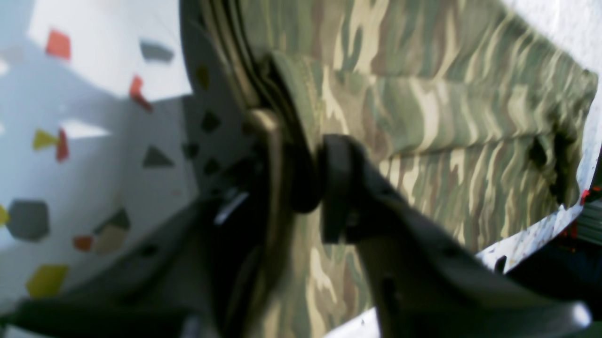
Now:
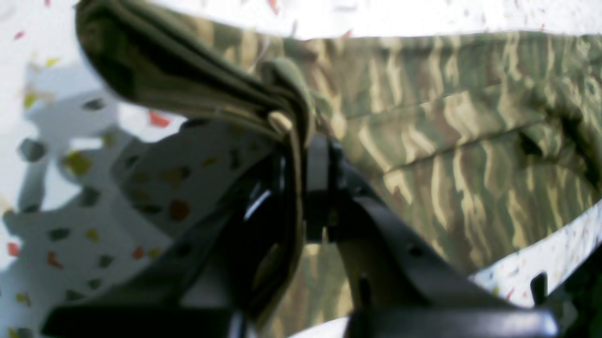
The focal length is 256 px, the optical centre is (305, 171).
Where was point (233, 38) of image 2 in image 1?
out of view
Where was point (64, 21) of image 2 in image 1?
out of view
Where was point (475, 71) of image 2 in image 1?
[533, 60]
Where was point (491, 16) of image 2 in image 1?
[550, 16]
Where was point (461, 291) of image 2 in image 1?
on the gripper
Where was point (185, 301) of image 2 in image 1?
on the gripper
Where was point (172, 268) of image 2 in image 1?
on the gripper
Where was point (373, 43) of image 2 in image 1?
out of view
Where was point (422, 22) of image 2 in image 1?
out of view
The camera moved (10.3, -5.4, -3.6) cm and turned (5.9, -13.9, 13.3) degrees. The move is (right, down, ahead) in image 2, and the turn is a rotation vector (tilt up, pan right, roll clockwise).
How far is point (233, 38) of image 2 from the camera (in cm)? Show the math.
Same point in image 1: out of view, so can't triangulate
Depth ≈ 17.5 cm
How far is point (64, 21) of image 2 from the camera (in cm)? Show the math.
Same point in image 1: out of view, so can't triangulate
Depth ≈ 14.4 cm
